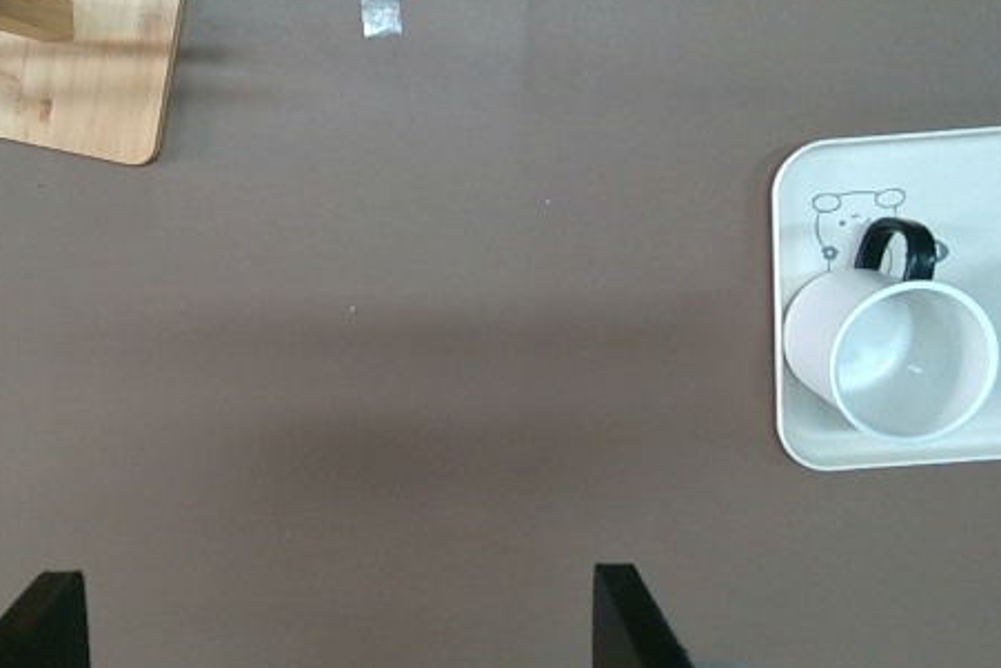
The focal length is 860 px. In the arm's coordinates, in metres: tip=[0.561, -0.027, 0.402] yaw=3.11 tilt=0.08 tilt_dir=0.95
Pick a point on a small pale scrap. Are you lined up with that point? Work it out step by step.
Small pale scrap: at (380, 3)
Where the gripper would land: (410, 265)
Offset right in the picture ~ -0.015 m
Offset up in the picture ~ 0.167 m
Picture right, in the arm's axes = (cos(yaw), sin(yaw)) = (cos(3.11), sin(3.11)) = (-1.000, 0.032)
Picture up, in the arm's axes = (-sin(yaw), cos(yaw)) = (-0.032, -1.000)
Move = offset right * picture right + offset up * picture up = -0.015 * (-1.000, 0.032) + 0.167 * (-0.032, -1.000) = (0.010, -0.167) m
Goal = tip + move = (0.561, -0.027) + (0.010, -0.167) = (0.571, -0.194) m
Distance to move = sqrt(0.010**2 + (-0.167)**2) = 0.167 m
Lined up (within 0.02 m)? 0.167 >= 0.02, so no
